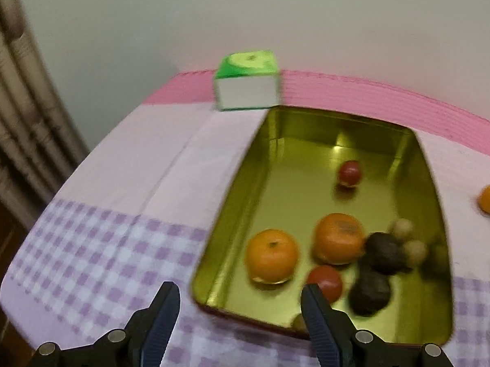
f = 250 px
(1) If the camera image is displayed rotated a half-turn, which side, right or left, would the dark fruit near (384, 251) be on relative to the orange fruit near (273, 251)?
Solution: left
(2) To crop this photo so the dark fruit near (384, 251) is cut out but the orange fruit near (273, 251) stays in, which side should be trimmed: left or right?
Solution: right
